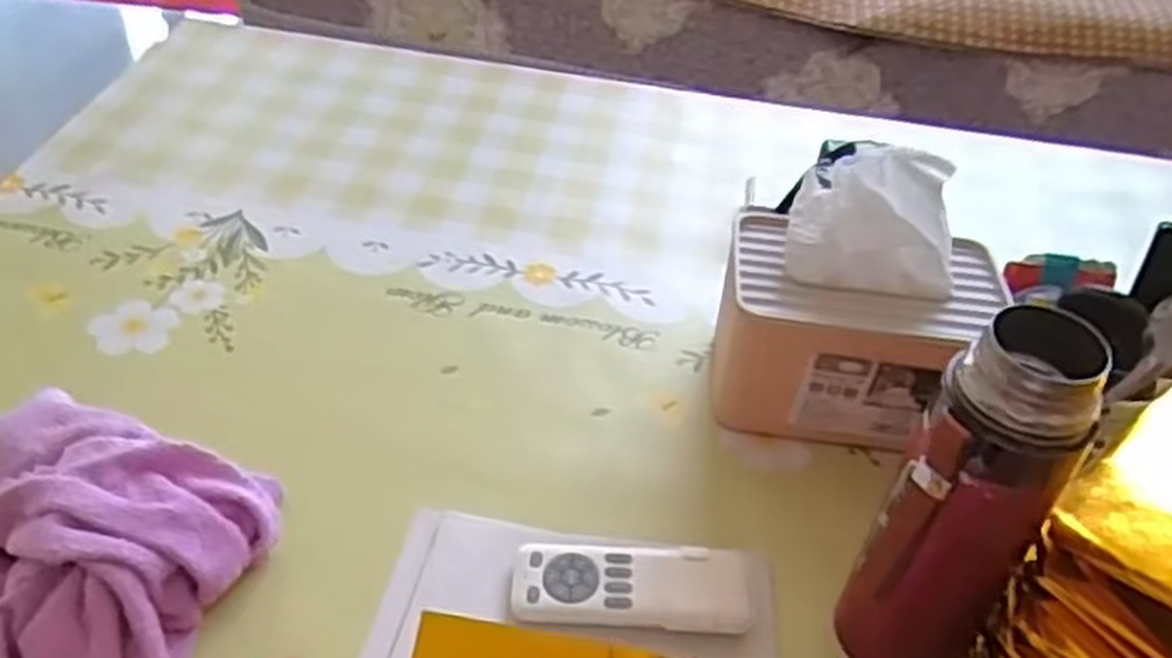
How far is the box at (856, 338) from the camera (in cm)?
60.9
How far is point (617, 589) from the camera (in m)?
0.518
